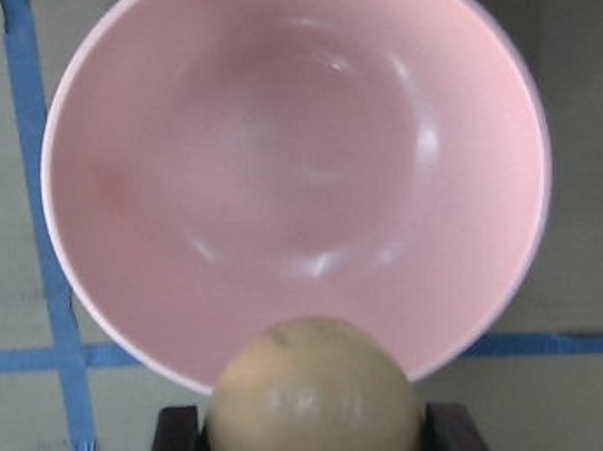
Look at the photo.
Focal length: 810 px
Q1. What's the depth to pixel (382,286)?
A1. 25.6cm.

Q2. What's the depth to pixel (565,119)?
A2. 26.5cm.

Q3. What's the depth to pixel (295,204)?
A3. 26.2cm.

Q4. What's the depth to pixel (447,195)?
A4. 24.6cm.

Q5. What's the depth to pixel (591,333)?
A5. 29.8cm.

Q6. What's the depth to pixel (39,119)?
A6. 25.8cm.

